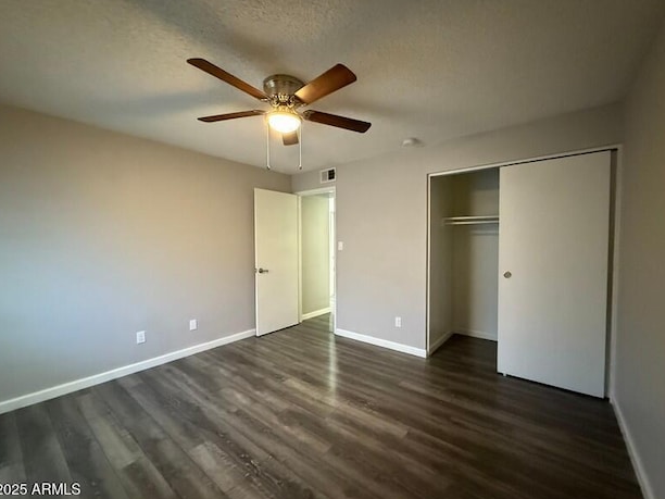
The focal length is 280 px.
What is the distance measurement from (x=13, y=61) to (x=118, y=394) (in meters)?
2.56

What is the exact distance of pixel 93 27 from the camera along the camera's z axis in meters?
1.44

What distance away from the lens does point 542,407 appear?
7.23ft

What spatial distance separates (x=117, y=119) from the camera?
8.19ft

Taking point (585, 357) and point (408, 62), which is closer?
point (408, 62)

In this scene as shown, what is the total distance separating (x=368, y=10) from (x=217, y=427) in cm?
274

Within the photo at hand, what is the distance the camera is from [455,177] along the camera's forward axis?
3.86 m

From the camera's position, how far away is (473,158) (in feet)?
9.21

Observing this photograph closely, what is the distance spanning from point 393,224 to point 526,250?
4.56ft

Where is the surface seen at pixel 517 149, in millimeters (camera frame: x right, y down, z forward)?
(1739, -934, 2561)

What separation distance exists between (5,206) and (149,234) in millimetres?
1003

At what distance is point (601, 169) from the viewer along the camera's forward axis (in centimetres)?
221

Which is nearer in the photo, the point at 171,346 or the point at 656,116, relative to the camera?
the point at 656,116

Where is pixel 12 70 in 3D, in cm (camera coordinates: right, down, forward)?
(-201, -113, 179)

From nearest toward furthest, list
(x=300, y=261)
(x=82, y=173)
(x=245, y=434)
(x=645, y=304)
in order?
(x=645, y=304) → (x=245, y=434) → (x=82, y=173) → (x=300, y=261)

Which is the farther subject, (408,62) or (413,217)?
(413,217)

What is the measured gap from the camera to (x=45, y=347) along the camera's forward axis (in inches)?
95.9

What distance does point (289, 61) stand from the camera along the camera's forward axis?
1673 mm

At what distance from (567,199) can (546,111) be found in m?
0.77

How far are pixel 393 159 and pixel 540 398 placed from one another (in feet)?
9.19

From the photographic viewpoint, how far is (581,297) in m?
2.30

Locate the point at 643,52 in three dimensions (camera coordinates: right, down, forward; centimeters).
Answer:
(176, -111, 154)

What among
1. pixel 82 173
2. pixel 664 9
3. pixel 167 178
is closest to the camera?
pixel 664 9
